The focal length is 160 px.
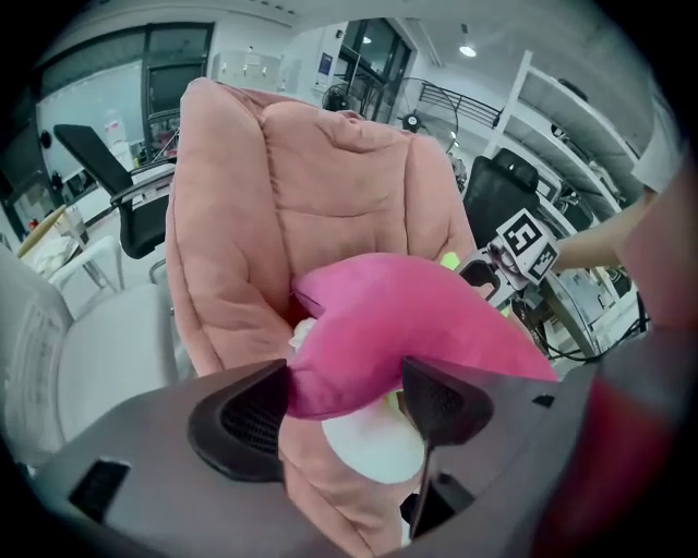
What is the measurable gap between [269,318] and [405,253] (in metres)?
0.386

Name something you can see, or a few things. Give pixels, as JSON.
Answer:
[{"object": "pink star pillow", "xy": [416, 328]}]

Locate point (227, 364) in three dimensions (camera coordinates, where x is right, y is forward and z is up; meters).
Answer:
(-0.102, 0.116, -0.074)

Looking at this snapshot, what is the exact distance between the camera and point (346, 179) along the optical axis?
0.291m

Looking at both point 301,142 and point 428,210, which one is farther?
point 428,210

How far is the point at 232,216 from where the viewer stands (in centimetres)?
14.9

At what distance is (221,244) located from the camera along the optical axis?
0.136 m

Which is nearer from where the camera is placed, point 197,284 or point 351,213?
point 197,284

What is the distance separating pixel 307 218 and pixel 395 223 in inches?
9.45

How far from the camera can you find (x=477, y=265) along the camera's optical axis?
0.261 m

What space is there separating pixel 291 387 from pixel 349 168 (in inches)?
13.73

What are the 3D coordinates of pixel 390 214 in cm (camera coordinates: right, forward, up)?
(12.0, 39.9, 17.1)

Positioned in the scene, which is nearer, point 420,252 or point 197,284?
point 197,284

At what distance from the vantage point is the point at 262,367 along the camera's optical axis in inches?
2.77

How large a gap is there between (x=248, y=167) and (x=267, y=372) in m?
0.230

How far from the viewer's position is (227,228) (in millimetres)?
143

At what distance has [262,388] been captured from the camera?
0.060m

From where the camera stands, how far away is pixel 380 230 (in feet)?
1.313
